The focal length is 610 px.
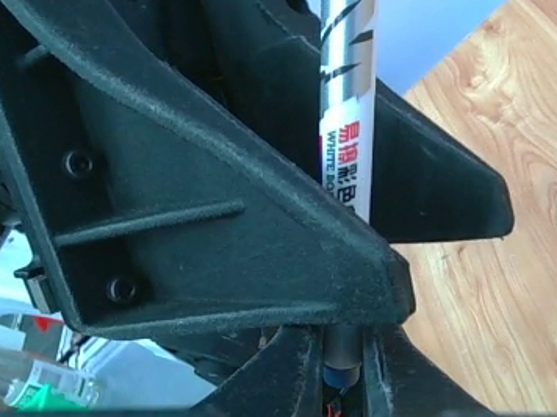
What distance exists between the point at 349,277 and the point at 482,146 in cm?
40.7

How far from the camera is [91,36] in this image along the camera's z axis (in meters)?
0.12

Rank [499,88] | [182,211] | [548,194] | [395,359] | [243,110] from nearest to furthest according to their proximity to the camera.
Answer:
[395,359] < [182,211] < [243,110] < [548,194] < [499,88]

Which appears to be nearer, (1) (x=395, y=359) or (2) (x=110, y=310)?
(1) (x=395, y=359)

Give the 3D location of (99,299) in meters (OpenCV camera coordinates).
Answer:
(-0.039, 0.020, 0.140)

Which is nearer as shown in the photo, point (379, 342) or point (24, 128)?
point (379, 342)

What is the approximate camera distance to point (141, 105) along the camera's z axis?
0.374 ft

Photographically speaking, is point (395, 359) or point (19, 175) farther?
point (19, 175)

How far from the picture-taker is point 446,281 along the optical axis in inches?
17.04

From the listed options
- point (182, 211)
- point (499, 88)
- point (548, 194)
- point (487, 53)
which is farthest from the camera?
point (487, 53)

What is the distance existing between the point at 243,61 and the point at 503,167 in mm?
334

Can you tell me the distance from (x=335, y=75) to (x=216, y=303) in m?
0.05

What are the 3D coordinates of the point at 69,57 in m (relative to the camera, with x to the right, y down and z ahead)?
(-0.038, -0.028, 0.116)

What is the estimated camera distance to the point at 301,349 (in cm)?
10.4

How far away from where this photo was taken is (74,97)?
0.14 meters

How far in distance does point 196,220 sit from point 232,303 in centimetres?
1.8

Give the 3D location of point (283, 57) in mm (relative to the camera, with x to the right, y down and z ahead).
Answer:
(2, -37, 152)

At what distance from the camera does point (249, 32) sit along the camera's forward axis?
158 mm

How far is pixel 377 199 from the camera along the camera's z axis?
0.470ft

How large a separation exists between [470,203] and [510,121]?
0.37m

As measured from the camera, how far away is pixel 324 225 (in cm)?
10.2

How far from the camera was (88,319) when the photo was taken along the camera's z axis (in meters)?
0.14
